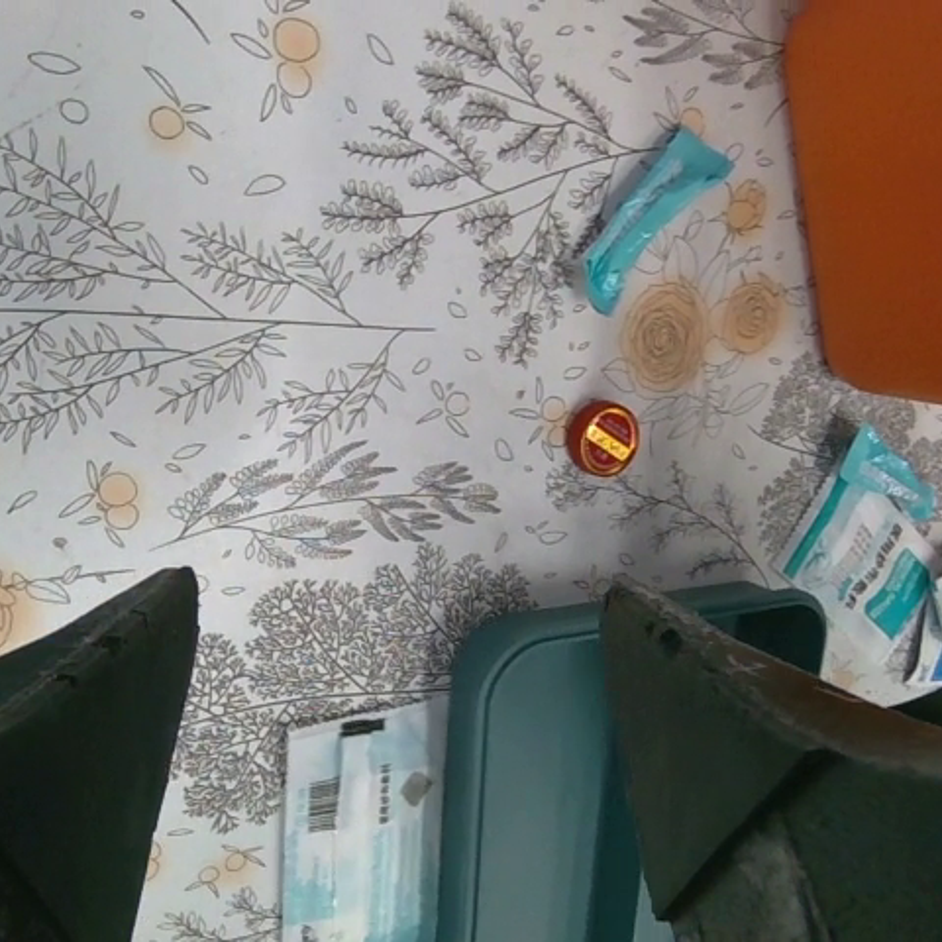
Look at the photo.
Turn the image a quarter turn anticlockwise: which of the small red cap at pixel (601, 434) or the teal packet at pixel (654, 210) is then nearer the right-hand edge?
the small red cap
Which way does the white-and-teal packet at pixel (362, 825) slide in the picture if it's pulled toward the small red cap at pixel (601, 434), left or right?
right
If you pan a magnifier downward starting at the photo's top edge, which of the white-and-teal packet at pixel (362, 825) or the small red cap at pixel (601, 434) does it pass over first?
the small red cap
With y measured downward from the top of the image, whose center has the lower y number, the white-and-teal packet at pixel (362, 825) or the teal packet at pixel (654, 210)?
the teal packet
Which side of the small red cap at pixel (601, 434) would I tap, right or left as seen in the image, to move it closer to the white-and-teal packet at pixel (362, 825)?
right
